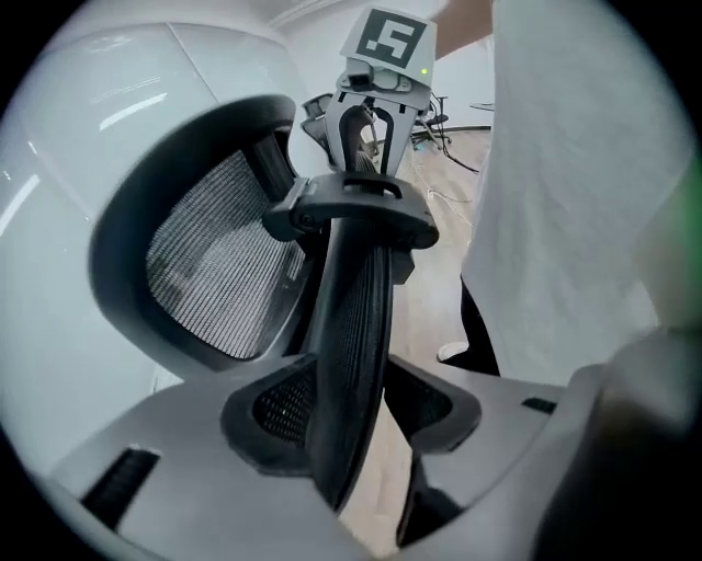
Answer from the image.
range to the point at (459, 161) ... 1.58 meters
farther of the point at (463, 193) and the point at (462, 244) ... the point at (463, 193)
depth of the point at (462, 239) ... 1.05 meters
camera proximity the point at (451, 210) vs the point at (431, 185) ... the point at (451, 210)
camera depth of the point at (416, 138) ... 2.14 meters
